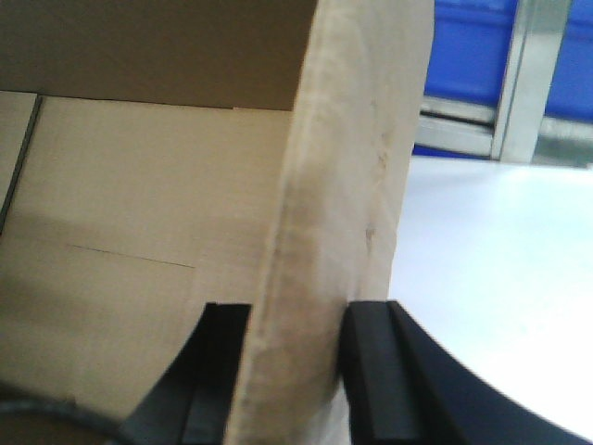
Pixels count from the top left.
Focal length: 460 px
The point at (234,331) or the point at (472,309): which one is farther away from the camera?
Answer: the point at (472,309)
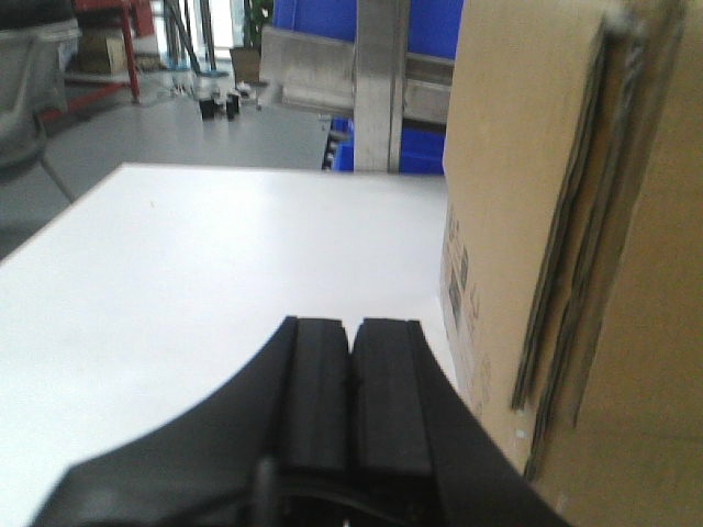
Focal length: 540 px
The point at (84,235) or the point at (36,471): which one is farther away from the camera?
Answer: the point at (84,235)
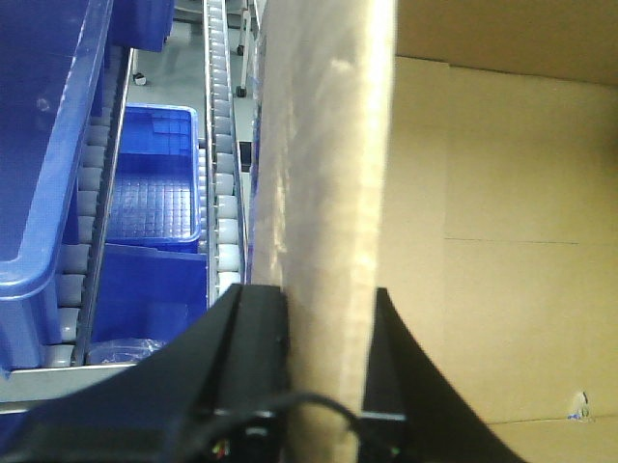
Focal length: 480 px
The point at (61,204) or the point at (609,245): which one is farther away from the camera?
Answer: the point at (609,245)
